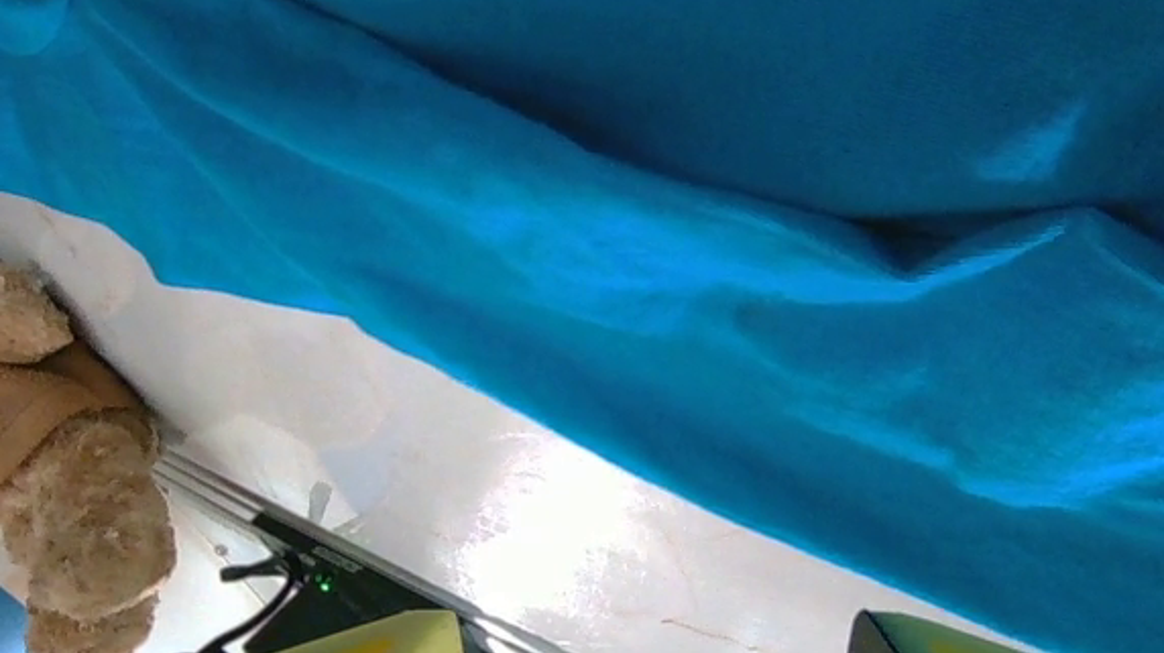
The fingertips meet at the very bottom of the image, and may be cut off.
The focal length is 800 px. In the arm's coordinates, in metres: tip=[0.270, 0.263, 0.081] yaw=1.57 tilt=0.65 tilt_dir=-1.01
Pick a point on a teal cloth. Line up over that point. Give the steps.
Teal cloth: pixel (1032, 424)
Going straight down, the gripper lands at: (857, 353)
Error right in the image ~ 0.028 m
Error up in the image ~ 0.001 m
Image right, in the arm's axes = (cos(yaw), sin(yaw)) = (cos(1.57), sin(1.57)) = (0.001, 1.000)
Image up, in the arm's axes = (-sin(yaw), cos(yaw)) = (-1.000, 0.001)
Move = error right * image right + error up * image up = 0.028 * (0.001, 1.000) + 0.001 * (-1.000, 0.001) = (-0.001, 0.028) m
Goal = tip + move = (0.270, 0.263) + (-0.001, 0.028) = (0.269, 0.291) m
Distance to move = sqrt((-0.001)**2 + 0.028**2) = 0.028 m
Lined up to begin with (within 0.02 m)? 0.028 >= 0.02, so no
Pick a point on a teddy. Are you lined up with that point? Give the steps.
Teddy: pixel (88, 538)
Going straight down, the gripper lands at: (857, 353)
Error right in the image ~ -0.338 m
Error up in the image ~ -0.257 m
Image right, in the arm's axes = (cos(yaw), sin(yaw)) = (cos(1.57), sin(1.57)) = (0.001, 1.000)
Image up, in the arm's axes = (-sin(yaw), cos(yaw)) = (-1.000, 0.001)
Move = error right * image right + error up * image up = -0.338 * (0.001, 1.000) + (-0.257) * (-1.000, 0.001) = (0.257, -0.338) m
Goal = tip + move = (0.270, 0.263) + (0.257, -0.338) = (0.527, -0.075) m
Distance to move = sqrt(0.257**2 + (-0.338)**2) = 0.425 m
Lined up (within 0.02 m)? 0.425 >= 0.02, so no
